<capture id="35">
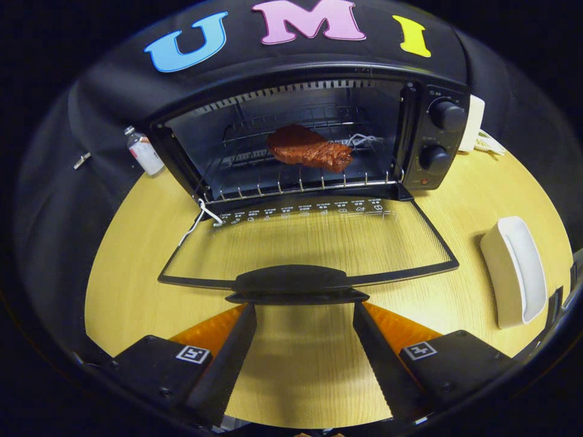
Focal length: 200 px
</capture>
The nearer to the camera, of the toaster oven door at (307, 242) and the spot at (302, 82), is the spot at (302, 82).
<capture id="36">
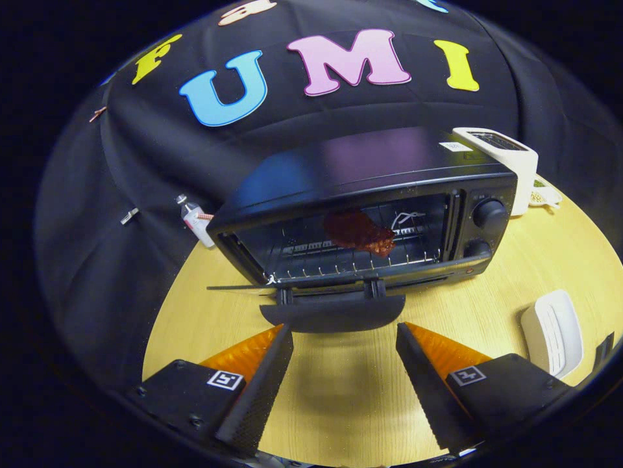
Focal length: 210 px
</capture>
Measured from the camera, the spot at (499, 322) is 0.164 m away.
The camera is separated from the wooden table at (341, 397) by 0.176 m.
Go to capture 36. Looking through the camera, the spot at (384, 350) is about 0.209 m away.
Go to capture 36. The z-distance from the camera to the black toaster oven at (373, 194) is 0.157 m.
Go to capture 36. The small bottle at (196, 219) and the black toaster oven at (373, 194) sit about 0.491 m from each other.
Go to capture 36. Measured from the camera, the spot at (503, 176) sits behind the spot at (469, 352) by 0.048 m.
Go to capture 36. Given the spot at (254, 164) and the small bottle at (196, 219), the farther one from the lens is the spot at (254, 164).
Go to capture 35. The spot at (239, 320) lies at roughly 0.114 m from the camera.
